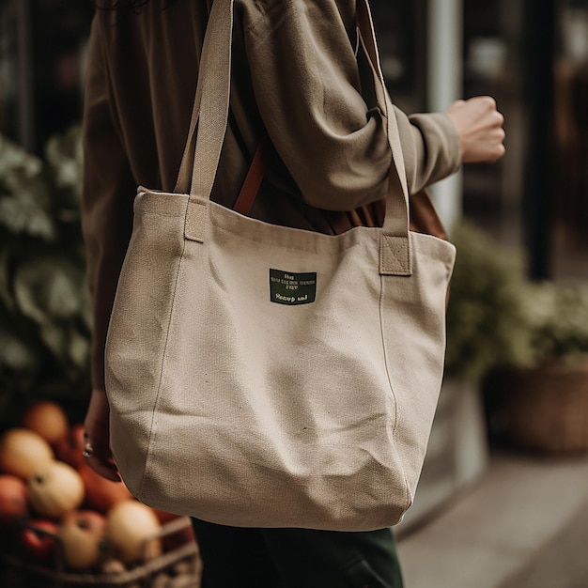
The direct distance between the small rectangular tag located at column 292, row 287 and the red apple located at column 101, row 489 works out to 0.8 m.
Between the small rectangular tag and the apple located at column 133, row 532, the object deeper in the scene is the apple.
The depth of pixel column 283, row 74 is 1.3 m.
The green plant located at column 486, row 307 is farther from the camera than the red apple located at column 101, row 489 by 0.8 m.
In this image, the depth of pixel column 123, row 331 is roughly 1.3 m.
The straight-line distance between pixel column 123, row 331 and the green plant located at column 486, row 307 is 1.6 m.
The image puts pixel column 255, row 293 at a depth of 1.3 m.
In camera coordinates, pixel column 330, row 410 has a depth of 1.3 m.
